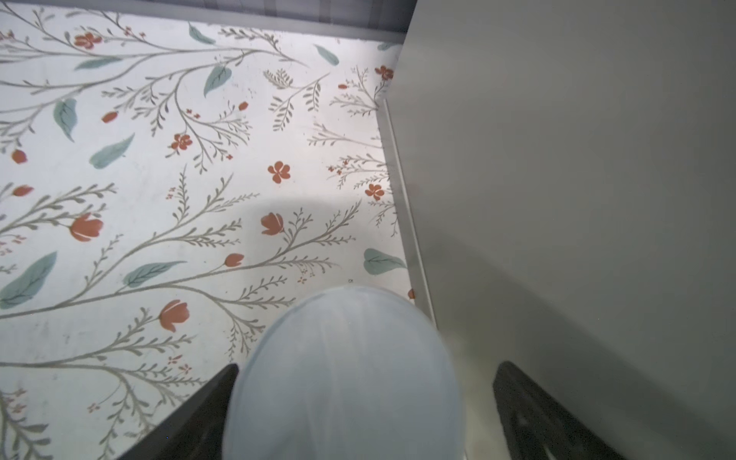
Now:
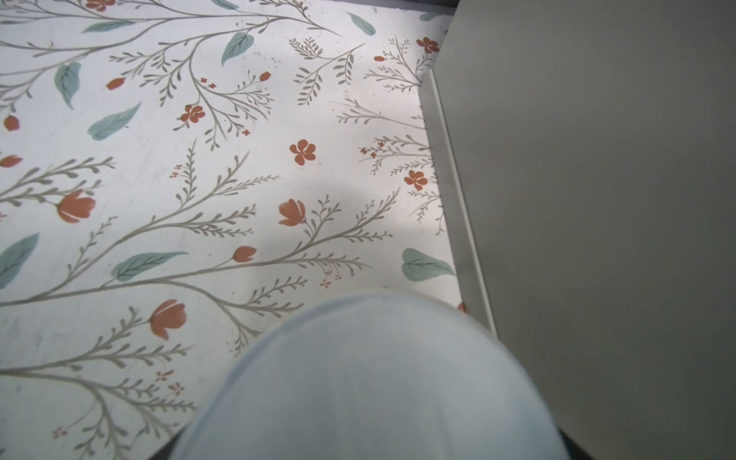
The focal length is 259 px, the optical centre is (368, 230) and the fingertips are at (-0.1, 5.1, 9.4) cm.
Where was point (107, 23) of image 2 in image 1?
[96, 60]
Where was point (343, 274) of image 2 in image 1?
[316, 272]
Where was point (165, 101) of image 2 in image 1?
[156, 131]
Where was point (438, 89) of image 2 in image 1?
[389, 113]
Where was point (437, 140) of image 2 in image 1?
[391, 157]
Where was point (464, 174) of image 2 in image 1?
[412, 186]
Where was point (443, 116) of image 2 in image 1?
[394, 138]
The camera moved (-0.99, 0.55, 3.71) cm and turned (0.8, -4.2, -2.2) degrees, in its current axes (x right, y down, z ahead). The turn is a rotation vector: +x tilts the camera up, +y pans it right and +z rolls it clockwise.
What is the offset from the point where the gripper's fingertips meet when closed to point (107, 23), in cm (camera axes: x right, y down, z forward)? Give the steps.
Match in image 1: (96, 60)
Lens distortion: small
Without the rotation = (96, 60) rotated by (-0.8, 4.2, 2.2) degrees = (141, 67)
Parallax in y = 67 − 23 = 44 px
Pixels from centre = 67 − 230 = -163 px
Depth = (focal length × move down − pixels from centre × move ahead) ÷ parallax = (259 × 0.55 − (-163) × 3.71) ÷ 44 = (142.45 − (-604.73)) ÷ 44 = 747.18 ÷ 44 = 17.0 cm
Right of the camera ≈ -17.2 cm
Down from the camera ≈ -12.7 cm
From the fingertips = (right, down, depth) − fingertips = (-17.2, -12.7, 17.0) − (-0.1, 5.1, 9.4) = (-17.1, -17.8, 7.6) cm
Would the fingertips close on that exact spot? no
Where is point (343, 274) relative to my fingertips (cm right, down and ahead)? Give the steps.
Match in image 1: (316, 272)
Lens distortion: small
Without the rotation = (316, 272) rotated by (-0.8, 4.2, 2.2) degrees = (334, 274)
Parallax in x = 334 − 343 = -9 px, too small to triangulate
Estimated depth ≈ 14.2 cm
Right of the camera = (x − centre x) × depth ÷ focal length = (343 − 368) × 14.2 ÷ 259 = -1.4 cm
Down from the camera = (y − centre y) × depth ÷ focal length = (274 − 230) × 14.2 ÷ 259 = 2.4 cm
From the fingertips = (right, down, depth) − fingertips = (-1.4, 2.4, 14.2) − (-0.1, 5.1, 9.4) = (-1.3, -2.7, 4.8) cm
Would the fingertips close on that exact spot? no
